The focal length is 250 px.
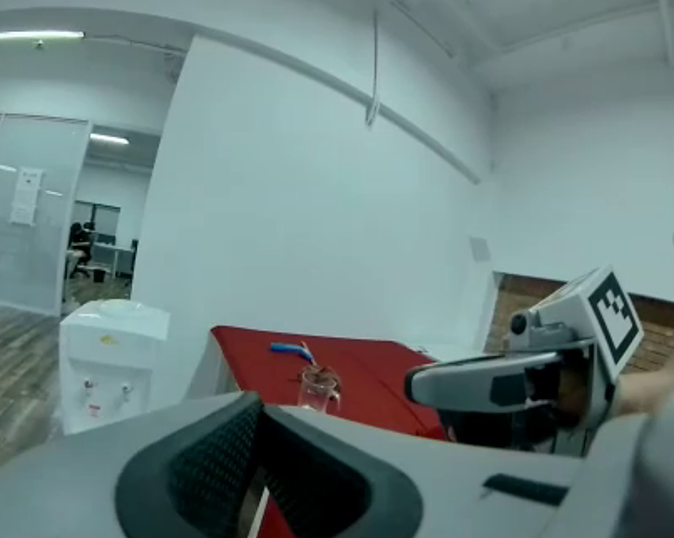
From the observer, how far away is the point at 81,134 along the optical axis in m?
1.797

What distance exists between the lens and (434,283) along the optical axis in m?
1.877

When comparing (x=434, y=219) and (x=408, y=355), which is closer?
(x=408, y=355)

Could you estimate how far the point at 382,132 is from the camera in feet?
5.003

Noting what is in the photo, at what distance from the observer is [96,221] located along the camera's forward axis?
371.1 centimetres

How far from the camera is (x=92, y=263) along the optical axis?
151.05 inches

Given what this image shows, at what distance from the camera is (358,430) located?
0.082 m

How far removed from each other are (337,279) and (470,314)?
1.512 m

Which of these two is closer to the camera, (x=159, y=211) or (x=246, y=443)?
(x=246, y=443)

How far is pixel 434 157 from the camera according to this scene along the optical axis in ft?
5.980

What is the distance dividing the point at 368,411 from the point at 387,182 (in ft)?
4.235

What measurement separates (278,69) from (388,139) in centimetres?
76.8

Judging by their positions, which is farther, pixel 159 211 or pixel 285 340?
pixel 285 340

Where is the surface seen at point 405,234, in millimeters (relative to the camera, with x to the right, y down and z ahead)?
(439, -218, 1668)

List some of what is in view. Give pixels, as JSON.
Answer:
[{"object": "strip", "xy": [37, 34]}]

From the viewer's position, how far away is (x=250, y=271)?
111.0 cm

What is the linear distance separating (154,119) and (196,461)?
3.538 meters

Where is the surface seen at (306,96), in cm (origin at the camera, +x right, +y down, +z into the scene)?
(-11.1, -92.2, 122.6)
